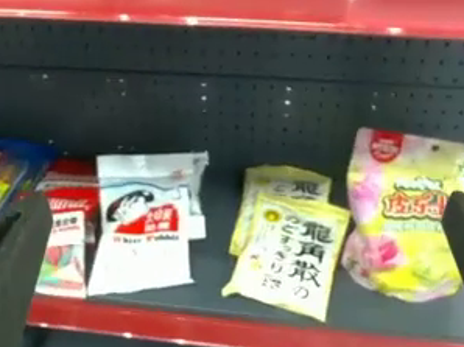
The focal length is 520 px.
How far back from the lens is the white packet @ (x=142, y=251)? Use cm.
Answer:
Approximately 69.7 centimeters.
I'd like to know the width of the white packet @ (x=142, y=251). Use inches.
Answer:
Approximately 4.6 inches.
